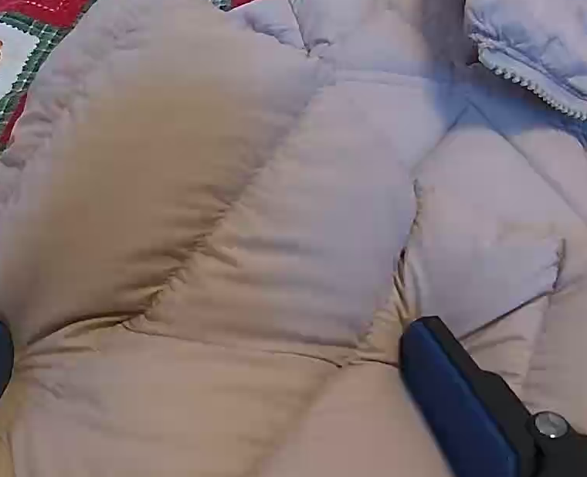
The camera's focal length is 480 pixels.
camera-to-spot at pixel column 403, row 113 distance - 15.5cm
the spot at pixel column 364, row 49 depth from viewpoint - 16.7cm
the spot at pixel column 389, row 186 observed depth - 11.8cm
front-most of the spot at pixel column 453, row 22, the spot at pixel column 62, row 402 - The spot at pixel column 62, row 402
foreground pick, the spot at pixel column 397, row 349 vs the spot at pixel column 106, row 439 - The spot at pixel column 106, row 439
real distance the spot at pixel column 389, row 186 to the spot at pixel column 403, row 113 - 4.8cm
